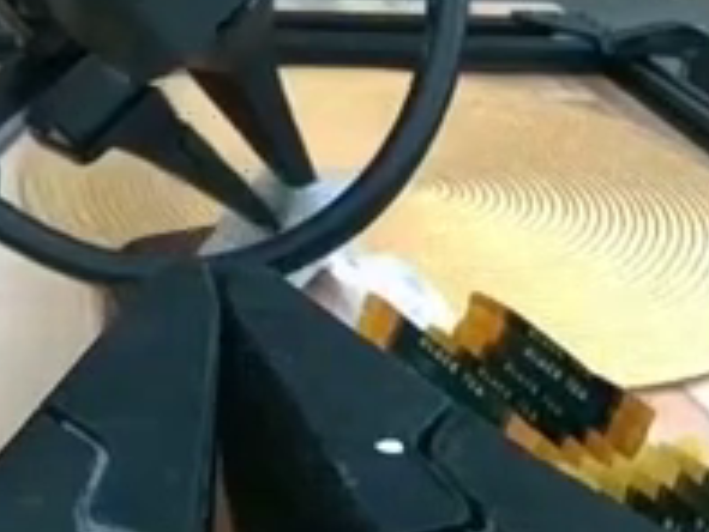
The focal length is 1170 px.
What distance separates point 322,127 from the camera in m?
0.645

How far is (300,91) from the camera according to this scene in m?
0.697

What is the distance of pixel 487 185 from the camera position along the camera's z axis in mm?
602

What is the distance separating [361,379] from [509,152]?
57.3 cm

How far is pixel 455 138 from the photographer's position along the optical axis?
2.162ft

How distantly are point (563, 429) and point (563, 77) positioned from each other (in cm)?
50.5

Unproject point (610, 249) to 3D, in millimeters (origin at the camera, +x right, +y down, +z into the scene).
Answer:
(110, -9, 554)

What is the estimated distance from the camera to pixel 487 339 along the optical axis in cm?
32.9

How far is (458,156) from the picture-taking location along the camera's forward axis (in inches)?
24.89

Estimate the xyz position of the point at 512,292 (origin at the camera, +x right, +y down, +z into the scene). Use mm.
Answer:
(62, 10, 502)

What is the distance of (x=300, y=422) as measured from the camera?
7.7cm

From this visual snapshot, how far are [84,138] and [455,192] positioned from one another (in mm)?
313

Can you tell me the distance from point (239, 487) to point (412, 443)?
24mm

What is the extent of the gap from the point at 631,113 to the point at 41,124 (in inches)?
19.46

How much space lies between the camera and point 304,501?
0.252ft

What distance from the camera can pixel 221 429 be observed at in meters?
0.089

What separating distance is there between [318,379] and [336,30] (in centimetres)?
70.7

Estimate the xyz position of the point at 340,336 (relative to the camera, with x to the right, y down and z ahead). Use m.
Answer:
(-0.001, 0.005, 0.089)
